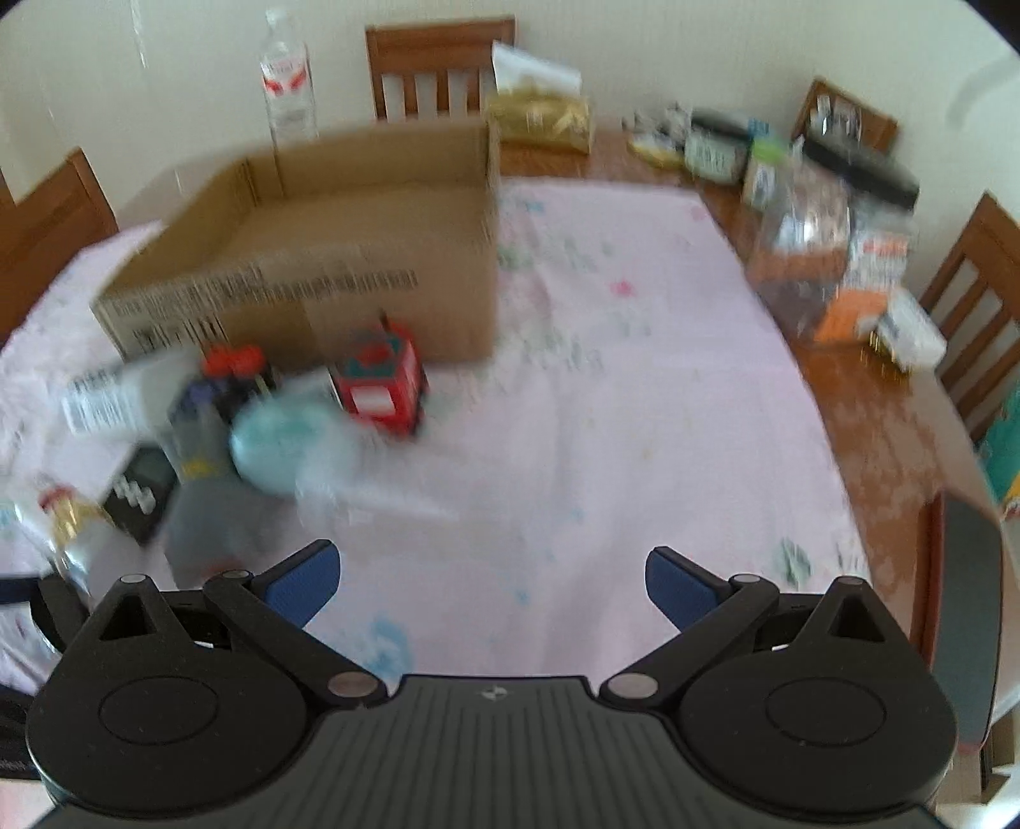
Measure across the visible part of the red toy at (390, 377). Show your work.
Real span ≈ 4.2 cm
Edges: (361, 419), (414, 345)
Apparent span = √((414 - 361)² + (419 - 345)²) = 91 px
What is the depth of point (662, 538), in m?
0.201
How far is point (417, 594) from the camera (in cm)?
18.9
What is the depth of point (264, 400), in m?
0.189
